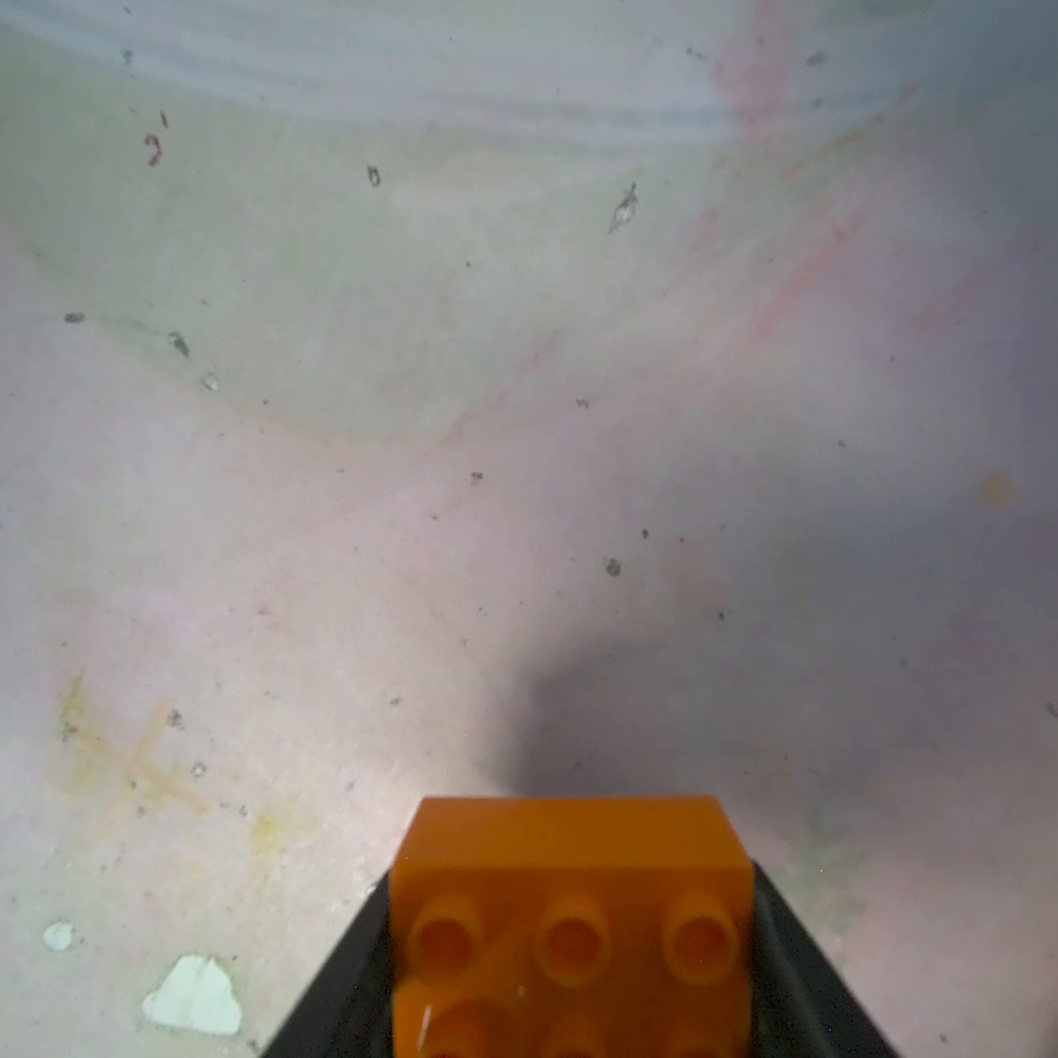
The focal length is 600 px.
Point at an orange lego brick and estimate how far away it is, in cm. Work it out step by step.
Position in the image: (568, 912)
Edges: (390, 927), (750, 927)
Size in the image = 750 - 390 = 360 px
Real size ≈ 4.1 cm
Distance from the camera = focal length * real size / size in the image = 600 * 4.1 / 360 = 6.8 cm
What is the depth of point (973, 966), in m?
0.118
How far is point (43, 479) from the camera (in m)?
0.119
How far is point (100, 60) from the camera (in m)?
0.113
